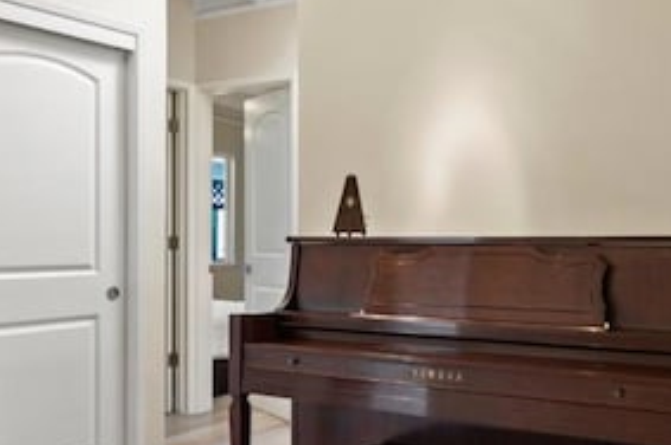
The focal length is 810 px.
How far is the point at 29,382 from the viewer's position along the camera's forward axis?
137 inches

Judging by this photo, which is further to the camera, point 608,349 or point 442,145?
point 442,145

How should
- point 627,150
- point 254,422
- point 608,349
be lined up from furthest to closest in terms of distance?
point 254,422
point 627,150
point 608,349

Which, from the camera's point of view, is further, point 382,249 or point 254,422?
point 254,422

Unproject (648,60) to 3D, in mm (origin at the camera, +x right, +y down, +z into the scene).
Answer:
(960, -497, 2407)

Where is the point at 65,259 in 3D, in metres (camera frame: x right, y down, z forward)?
(-1.13, 0.16, 3.61)

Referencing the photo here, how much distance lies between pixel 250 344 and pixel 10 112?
5.24ft

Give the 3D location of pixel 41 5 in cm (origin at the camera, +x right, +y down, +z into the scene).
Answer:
(-116, -86, 348)

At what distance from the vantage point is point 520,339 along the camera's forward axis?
2152 millimetres

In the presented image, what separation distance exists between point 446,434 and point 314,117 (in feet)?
4.46

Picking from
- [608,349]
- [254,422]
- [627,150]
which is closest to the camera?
[608,349]

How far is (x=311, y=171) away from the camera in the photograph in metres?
3.20

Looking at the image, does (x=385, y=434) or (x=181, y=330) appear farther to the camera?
(x=181, y=330)

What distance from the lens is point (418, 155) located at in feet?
9.59

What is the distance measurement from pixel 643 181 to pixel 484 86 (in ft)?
2.14

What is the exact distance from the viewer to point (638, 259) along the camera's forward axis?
208 cm

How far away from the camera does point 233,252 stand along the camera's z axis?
9462 mm

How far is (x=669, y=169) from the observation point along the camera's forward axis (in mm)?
2352

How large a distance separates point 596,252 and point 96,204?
2.37m

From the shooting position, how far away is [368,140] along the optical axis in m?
3.06

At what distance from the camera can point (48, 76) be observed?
141 inches

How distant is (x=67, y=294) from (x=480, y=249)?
2.02 metres

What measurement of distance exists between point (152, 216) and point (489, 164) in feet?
5.95
